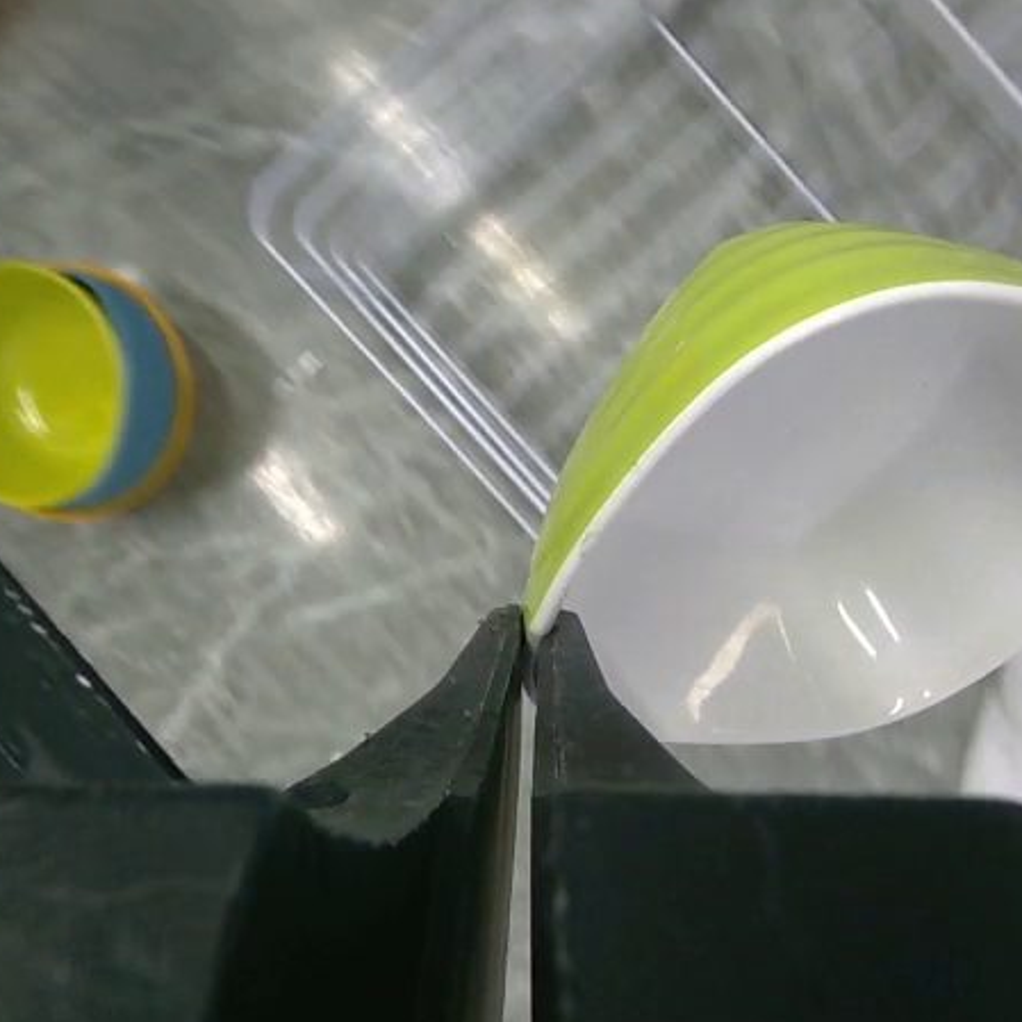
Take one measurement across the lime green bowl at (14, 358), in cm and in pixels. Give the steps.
Real span ~ 11.6 cm
Opposite edges: (18, 262), (18, 506)
Span in the image = 506 - 262 = 244 px
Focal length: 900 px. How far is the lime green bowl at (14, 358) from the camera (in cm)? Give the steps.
Distance from the camera = focal length * real span / span in the image = 900 * 11.6 / 244 = 42.8 cm
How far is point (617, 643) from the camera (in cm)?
17.8
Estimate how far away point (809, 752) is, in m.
0.485
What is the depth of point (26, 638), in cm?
50.0
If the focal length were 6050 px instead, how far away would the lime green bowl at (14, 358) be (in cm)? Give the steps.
Distance from the camera = focal length * real span / span in the image = 6050 * 11.6 / 244 = 287.6 cm
